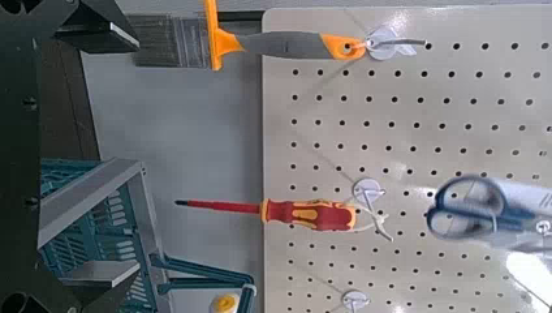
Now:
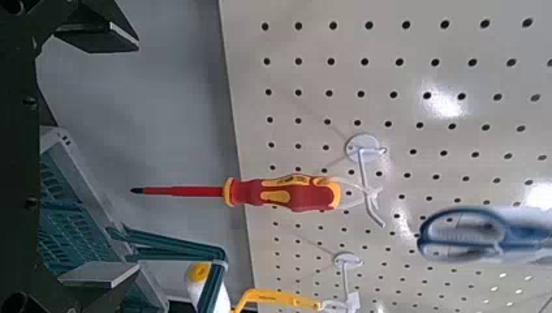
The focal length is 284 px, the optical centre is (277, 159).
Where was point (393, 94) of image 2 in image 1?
[388, 147]
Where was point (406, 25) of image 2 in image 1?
[395, 99]
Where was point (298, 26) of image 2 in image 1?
[319, 98]
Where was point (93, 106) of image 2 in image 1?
[140, 154]
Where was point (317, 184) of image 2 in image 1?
[338, 207]
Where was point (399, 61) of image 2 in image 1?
[391, 124]
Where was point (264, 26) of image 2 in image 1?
[294, 97]
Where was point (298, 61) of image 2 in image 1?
[318, 122]
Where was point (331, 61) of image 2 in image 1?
[342, 123]
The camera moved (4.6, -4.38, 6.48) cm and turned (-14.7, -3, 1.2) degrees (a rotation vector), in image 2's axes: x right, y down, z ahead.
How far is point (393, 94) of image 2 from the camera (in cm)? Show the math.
Match in image 1: (388, 147)
Lens distortion: small
Without the rotation = (388, 147) rotated by (14.7, 3, -1.2) degrees = (410, 68)
Parallax in y = 68 - 94 = -26 px
Pixels from centre = 68 - 159 = -91 px
Depth = (focal length * move down - pixels from centre * move ahead) / parallax = (284 * (-4.38) - (-91) * 6.48) / (-26) = (-1243.92 - (-589.68)) / (-26) = -654.24 / (-26) = 25.2 cm
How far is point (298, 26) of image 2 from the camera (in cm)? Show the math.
Match in image 1: (319, 98)
Lens distortion: small
Without the rotation = (319, 98) rotated by (14.7, 3, -1.2) degrees = (337, 13)
Parallax in x = 337 - 298 = 39 px
Pixels from centre = 337 - 277 = 60 px
Depth = (focal length * move right - pixels from centre * move ahead) / parallax = (284 * 4.6 - 60 * 6.48) / 39 = (1306.4 - 388.8) / 39 = 917.6 / 39 = 23.5 cm
